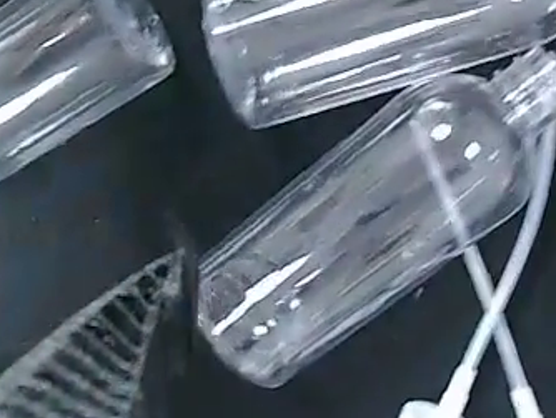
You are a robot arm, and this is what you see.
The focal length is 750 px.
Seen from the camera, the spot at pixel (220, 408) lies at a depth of 24.6 cm.
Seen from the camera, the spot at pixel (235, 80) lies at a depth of 20.1 cm.
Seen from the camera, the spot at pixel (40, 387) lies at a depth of 9.6 cm.
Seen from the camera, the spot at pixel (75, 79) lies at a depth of 20.9 cm.
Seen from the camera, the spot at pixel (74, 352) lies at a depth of 10.3 cm.
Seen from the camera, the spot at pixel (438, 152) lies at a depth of 18.9 cm.
